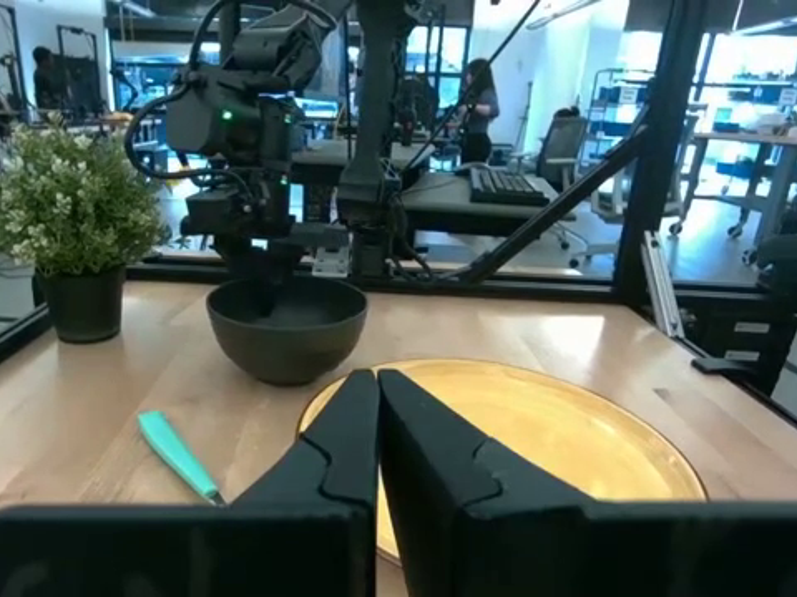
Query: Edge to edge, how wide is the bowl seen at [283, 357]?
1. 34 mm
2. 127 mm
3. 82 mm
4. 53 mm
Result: 2. 127 mm
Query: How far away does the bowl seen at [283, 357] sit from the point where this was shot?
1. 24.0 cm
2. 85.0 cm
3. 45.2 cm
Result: 3. 45.2 cm
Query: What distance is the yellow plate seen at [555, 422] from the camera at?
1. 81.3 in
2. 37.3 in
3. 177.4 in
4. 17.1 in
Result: 4. 17.1 in
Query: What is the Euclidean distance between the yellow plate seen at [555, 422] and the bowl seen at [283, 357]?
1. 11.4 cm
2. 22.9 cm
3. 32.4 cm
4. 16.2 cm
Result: 2. 22.9 cm
